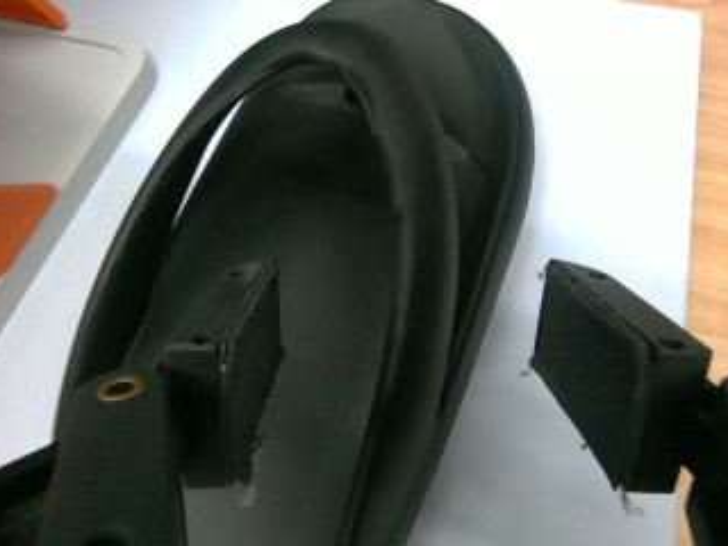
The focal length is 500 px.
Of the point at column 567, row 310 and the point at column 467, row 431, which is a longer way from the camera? The point at column 467, row 431.
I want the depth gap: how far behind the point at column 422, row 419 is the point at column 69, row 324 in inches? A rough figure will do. 2 inches.
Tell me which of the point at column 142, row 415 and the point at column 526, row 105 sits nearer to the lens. The point at column 142, row 415.
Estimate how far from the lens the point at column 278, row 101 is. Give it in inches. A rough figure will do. 7 inches.
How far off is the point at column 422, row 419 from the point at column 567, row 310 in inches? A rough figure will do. 2 inches.
